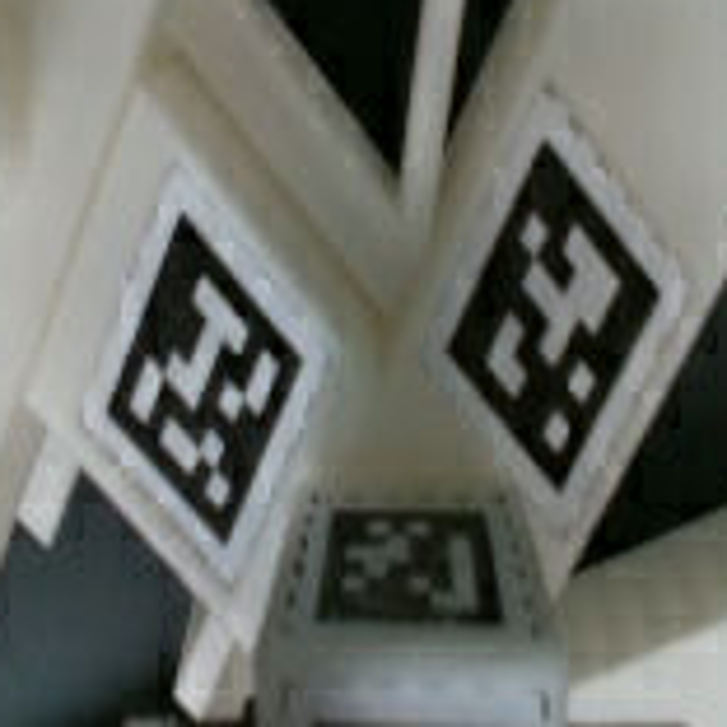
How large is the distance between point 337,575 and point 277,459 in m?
0.03

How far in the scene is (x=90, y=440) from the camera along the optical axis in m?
0.10

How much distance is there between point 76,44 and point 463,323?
0.178 feet

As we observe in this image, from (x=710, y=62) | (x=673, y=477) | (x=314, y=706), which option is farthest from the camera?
(x=673, y=477)

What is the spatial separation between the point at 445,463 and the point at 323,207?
0.03 meters

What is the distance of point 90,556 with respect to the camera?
21.5cm

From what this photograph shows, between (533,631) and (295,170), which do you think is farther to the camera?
(295,170)

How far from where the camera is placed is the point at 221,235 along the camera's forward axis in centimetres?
9.9

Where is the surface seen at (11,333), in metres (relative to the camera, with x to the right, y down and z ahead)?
(-0.048, -0.002, 0.100)

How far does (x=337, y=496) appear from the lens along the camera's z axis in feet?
0.34

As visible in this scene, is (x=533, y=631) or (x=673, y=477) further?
(x=673, y=477)

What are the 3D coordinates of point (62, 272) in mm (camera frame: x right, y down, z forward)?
(-41, -7, 99)

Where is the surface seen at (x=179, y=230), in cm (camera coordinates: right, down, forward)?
(-2.5, -1.0, 9.9)

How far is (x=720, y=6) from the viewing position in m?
0.09

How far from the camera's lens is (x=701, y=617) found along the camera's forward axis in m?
0.19

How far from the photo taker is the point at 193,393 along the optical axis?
0.10 meters

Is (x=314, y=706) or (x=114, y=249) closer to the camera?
(x=314, y=706)

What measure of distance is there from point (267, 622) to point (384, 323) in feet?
0.13

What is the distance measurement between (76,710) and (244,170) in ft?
0.53

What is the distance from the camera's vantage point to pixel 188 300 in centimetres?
10.0

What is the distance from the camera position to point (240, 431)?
10.4 centimetres

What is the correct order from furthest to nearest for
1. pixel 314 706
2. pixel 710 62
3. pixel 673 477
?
pixel 673 477 → pixel 710 62 → pixel 314 706

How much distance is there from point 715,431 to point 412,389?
0.14 meters
